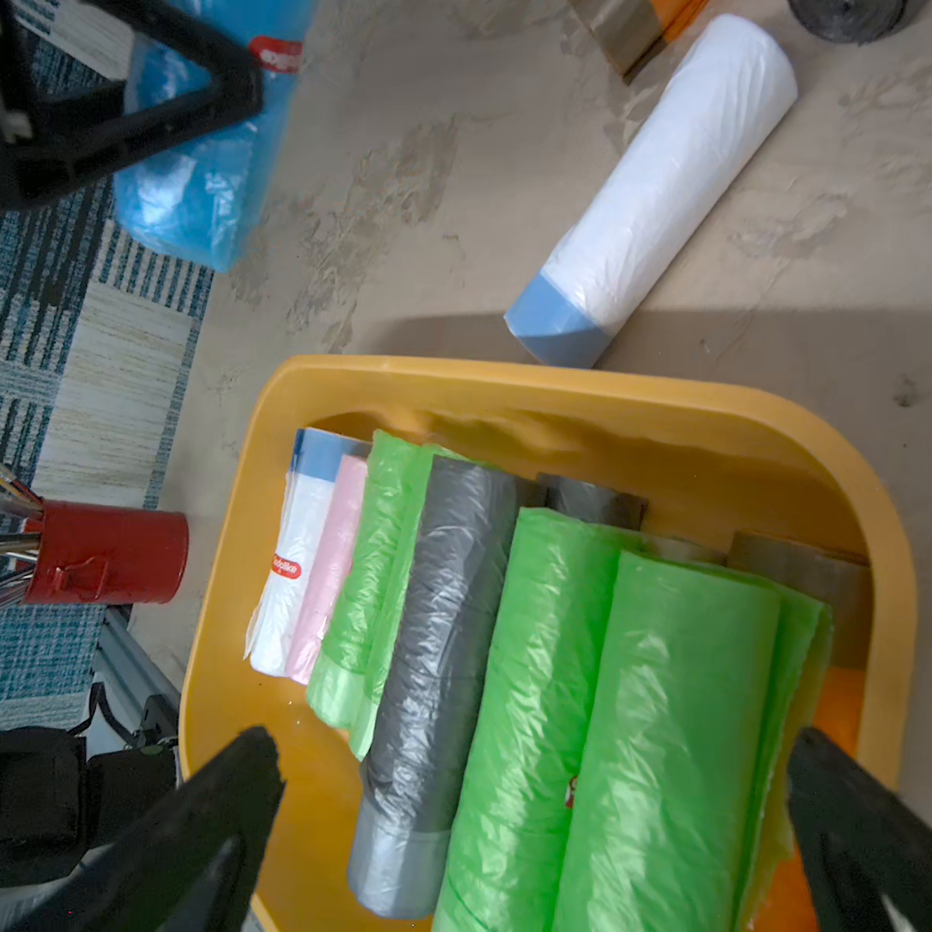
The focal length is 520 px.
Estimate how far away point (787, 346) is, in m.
0.213
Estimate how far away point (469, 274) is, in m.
0.347
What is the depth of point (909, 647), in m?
0.115
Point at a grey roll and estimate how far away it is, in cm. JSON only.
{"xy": [474, 496], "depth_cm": 18.9}
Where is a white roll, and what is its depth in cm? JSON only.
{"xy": [734, 88], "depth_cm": 20.8}
